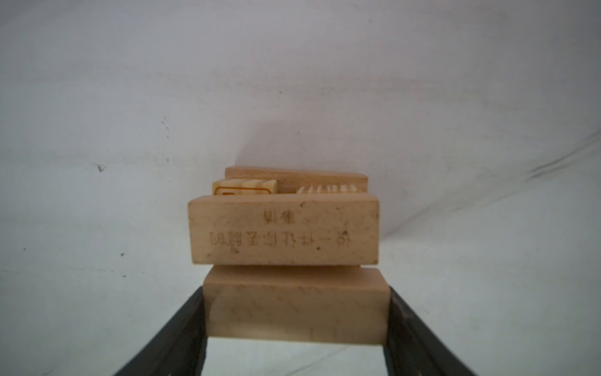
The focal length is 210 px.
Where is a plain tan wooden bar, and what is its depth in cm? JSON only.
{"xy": [291, 179], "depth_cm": 11.1}
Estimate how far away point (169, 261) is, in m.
0.134
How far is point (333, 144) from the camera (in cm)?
12.1
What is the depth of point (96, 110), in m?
0.125
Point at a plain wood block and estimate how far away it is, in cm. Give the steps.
Location: (286, 303)
Endpoints: (204, 298), (388, 306)
Span in pixels = sqrt((388 - 204)^2 + (306 - 298)^2) = 184 px
Physical span: about 7.2 cm
Depth = focal length * physical span / span in pixels = 210 * 7.2 / 184 = 8.2 cm
